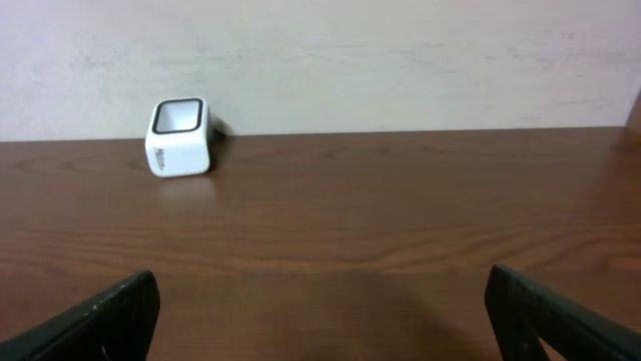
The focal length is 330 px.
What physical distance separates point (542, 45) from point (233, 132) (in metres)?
0.552

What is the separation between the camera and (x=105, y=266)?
0.339 m

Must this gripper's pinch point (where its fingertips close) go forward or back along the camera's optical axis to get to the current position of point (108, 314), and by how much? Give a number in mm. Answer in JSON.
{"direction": "back", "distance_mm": 22}

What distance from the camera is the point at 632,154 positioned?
49.7 centimetres

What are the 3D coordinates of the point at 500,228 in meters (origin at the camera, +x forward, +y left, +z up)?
(0.366, -0.207, -0.055)

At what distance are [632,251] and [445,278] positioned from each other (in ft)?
0.657

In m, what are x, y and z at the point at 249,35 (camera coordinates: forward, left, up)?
(0.529, 0.110, 0.234)

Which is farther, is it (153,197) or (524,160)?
(524,160)

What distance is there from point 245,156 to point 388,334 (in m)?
0.368

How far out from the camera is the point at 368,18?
0.512 metres

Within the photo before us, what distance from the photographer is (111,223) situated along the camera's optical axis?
401mm

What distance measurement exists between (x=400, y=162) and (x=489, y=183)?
127mm

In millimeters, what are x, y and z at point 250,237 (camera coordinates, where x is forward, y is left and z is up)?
(371, 76, -66)

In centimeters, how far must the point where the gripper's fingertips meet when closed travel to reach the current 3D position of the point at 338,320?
20.0

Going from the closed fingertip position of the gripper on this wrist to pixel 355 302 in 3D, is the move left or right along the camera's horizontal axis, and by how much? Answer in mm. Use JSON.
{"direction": "right", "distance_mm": 34}

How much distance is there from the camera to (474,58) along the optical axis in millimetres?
540

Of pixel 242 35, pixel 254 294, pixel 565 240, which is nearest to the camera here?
pixel 254 294

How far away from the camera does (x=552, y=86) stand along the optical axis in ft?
1.839

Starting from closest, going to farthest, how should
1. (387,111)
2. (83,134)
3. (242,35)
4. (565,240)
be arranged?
(565,240) < (242,35) < (387,111) < (83,134)

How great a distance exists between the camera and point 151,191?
0.462 metres

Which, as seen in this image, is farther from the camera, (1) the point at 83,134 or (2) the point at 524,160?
(1) the point at 83,134

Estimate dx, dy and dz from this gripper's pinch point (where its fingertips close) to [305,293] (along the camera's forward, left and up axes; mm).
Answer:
(205, 10, -70)

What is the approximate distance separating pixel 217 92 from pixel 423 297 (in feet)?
1.552

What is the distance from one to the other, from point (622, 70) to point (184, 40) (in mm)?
739

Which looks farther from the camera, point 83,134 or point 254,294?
point 83,134

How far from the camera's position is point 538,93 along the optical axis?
0.568 metres

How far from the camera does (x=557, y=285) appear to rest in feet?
0.967
